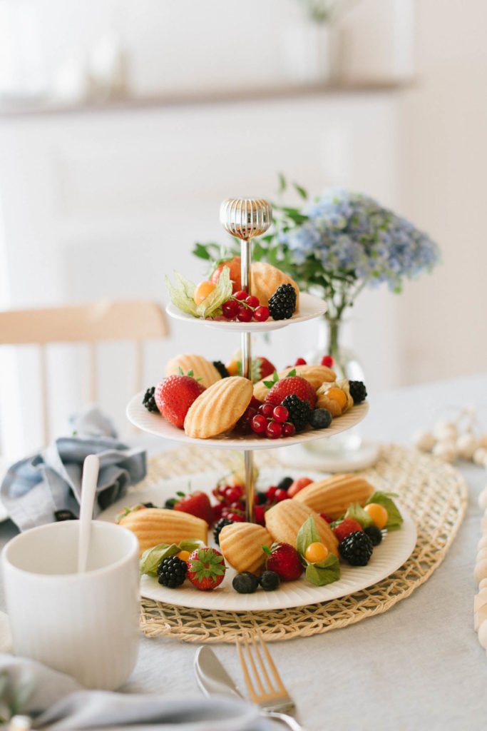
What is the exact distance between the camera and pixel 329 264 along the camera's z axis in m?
1.26

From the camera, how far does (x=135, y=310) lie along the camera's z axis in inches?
67.7

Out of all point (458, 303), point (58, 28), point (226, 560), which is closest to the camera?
point (226, 560)

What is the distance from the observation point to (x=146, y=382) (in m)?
3.32

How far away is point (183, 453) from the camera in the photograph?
137 centimetres

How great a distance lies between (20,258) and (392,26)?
5.50 feet

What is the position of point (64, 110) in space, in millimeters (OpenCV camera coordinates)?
(-585, -833, 2723)

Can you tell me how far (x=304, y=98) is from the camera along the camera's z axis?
2.93 meters

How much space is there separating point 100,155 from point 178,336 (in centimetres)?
70

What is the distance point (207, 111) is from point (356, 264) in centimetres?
178

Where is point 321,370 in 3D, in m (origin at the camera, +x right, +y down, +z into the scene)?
(0.10, 0.01, 1.01)

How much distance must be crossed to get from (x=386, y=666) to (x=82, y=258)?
2.36 metres

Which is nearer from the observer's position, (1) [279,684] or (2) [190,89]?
(1) [279,684]

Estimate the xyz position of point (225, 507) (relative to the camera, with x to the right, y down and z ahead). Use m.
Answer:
(-0.02, 0.19, 1.09)

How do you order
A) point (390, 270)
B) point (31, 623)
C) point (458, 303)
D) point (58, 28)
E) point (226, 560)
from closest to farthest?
point (31, 623), point (226, 560), point (390, 270), point (58, 28), point (458, 303)

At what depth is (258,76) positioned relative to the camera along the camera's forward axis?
10.2 feet

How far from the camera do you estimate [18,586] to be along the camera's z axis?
0.69 meters

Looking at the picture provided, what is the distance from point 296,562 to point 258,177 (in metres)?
2.29

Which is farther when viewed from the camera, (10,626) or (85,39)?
(85,39)

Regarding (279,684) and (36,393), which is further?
(36,393)

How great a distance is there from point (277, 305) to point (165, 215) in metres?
2.12

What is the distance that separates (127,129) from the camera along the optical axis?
9.31ft

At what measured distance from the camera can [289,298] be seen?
0.91m
